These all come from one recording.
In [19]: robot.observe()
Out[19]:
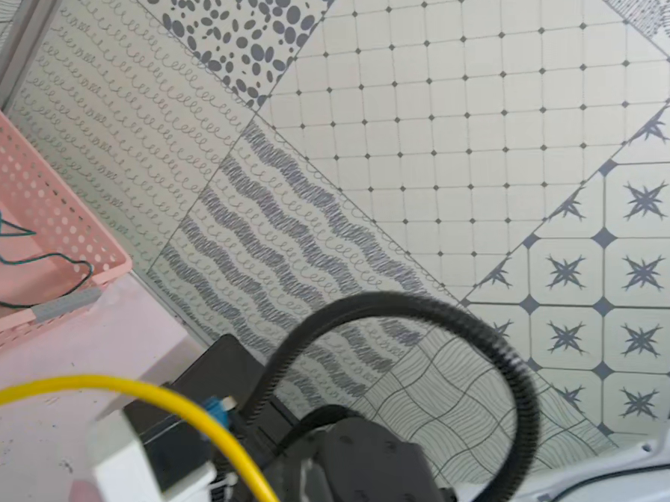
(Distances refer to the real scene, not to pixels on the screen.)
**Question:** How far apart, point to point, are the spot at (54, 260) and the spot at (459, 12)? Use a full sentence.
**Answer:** Taking depth into account, the spot at (54, 260) and the spot at (459, 12) are 54.5 cm apart.

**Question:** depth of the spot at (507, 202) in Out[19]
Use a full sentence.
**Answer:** Judging by eye, the spot at (507, 202) in Out[19] is 62.4 cm from the camera.

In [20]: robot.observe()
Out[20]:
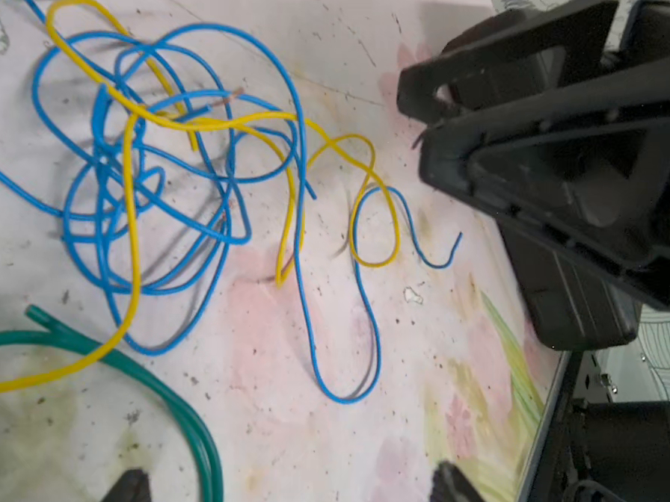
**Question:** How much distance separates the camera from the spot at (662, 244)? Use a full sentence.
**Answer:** The estimated depth of the spot at (662, 244) from the camera is 14.3 cm.

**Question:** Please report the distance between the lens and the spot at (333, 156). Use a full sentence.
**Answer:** The spot at (333, 156) is at a depth of 24.4 cm.

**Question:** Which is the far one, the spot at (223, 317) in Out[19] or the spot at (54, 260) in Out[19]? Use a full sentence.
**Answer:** Ranking the spot at (223, 317) in Out[19] and the spot at (54, 260) in Out[19] by depth, the farther comes out as the spot at (223, 317) in Out[19].

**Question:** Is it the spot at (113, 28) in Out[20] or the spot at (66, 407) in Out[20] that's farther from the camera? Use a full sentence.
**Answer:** Out of the spot at (113, 28) in Out[20] and the spot at (66, 407) in Out[20], the one further from the camera is the spot at (113, 28) in Out[20].

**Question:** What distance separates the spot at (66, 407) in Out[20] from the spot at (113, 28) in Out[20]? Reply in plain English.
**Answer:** Straight-line distance, the spot at (66, 407) in Out[20] to the spot at (113, 28) in Out[20]: 11.3 cm.

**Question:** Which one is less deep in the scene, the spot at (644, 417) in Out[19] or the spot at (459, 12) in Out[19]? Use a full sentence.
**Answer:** When the spot at (644, 417) in Out[19] and the spot at (459, 12) in Out[19] are compared by distance to the camera, the closer is the spot at (459, 12) in Out[19].

